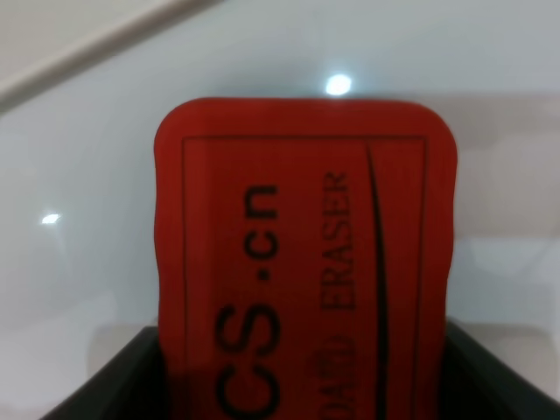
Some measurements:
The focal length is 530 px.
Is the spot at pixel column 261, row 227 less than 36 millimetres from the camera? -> no
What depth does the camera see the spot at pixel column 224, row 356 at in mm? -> 94 millimetres
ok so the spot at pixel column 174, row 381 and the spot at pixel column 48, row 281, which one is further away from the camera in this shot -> the spot at pixel column 48, row 281
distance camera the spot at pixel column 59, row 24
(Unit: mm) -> 103 millimetres
